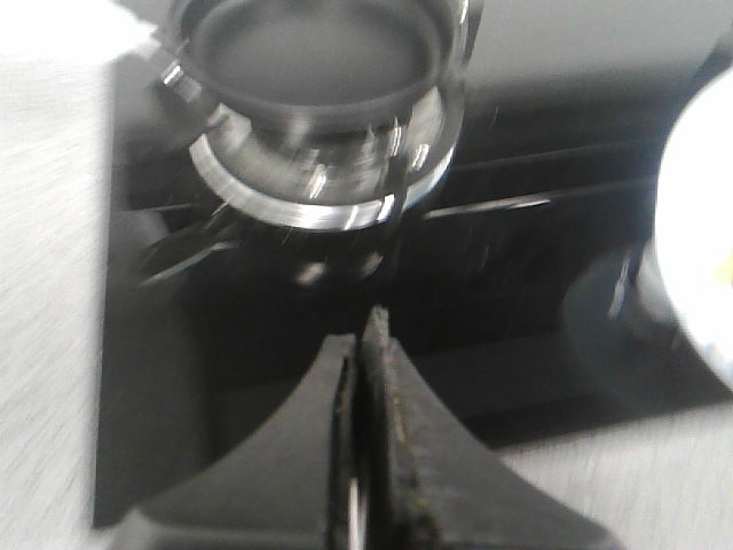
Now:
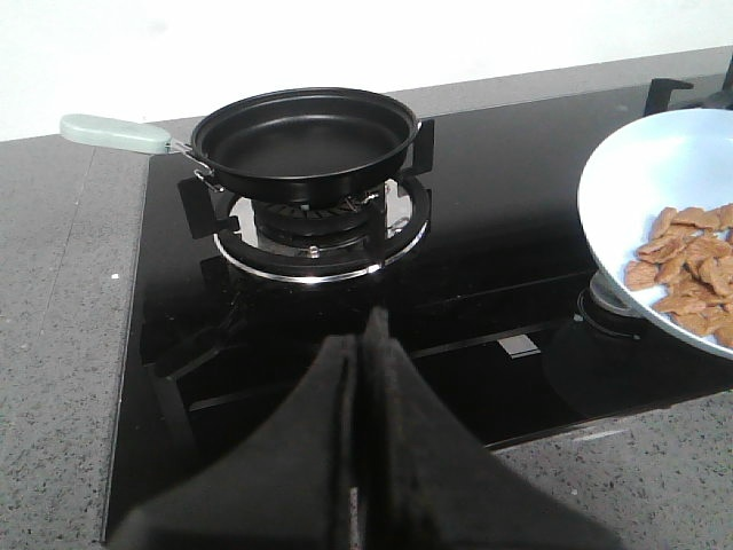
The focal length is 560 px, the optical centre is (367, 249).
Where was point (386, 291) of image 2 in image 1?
[400, 231]
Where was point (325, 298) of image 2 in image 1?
[330, 236]
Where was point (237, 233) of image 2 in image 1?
[227, 137]
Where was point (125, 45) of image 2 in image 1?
out of view
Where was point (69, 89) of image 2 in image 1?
out of view
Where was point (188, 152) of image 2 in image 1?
[162, 50]
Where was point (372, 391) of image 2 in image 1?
on the gripper
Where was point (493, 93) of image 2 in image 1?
out of view
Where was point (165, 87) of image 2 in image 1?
out of view
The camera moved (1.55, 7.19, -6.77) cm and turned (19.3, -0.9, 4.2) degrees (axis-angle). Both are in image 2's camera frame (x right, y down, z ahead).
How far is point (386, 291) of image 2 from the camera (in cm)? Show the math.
In image 1: (400, 231)
Lens distortion: small
Without the rotation = (400, 231) rotated by (-19.3, 0.9, -4.2) degrees = (416, 422)
Parallax in y = 422 - 291 = 131 px
Pixels from centre = 422 - 249 = 173 px
Depth = (focal length * move down - pixels from centre * move ahead) / parallax = (560 * 7.19 - 173 * (-6.77)) / 131 = (4026.4 - (-1171.21)) / 131 = 5197.61 / 131 = 39.7 cm
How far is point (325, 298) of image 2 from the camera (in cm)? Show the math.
In image 1: (330, 236)
Lens distortion: small
Without the rotation = (330, 236) rotated by (-19.3, 0.9, -4.2) degrees = (344, 433)
Parallax in y = 433 - 298 = 135 px
Pixels from centre = 433 - 249 = 184 px
Depth = (focal length * move down - pixels from centre * move ahead) / parallax = (560 * 7.19 - 184 * (-6.77)) / 135 = (4026.4 - (-1245.68)) / 135 = 5272.08 / 135 = 39.1 cm
